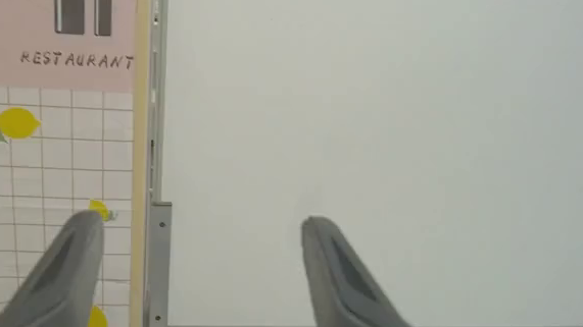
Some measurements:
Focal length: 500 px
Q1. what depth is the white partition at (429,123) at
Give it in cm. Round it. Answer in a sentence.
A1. Seen from the camera, the white partition at (429,123) lies at a depth of 112 centimetres.

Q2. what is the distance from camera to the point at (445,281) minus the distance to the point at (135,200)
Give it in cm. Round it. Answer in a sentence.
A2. The depth of the point at (445,281) exceeds that of the point at (135,200) by 39 centimetres.

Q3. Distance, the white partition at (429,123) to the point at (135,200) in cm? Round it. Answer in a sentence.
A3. distance from the white partition at (429,123) to the point at (135,200) is roughly 62 centimetres

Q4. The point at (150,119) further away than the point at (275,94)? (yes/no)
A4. no

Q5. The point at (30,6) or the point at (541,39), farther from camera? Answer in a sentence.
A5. For the point at (30,6) versus the point at (541,39), the deeper object is the point at (541,39).

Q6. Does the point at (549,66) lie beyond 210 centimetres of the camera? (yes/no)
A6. no

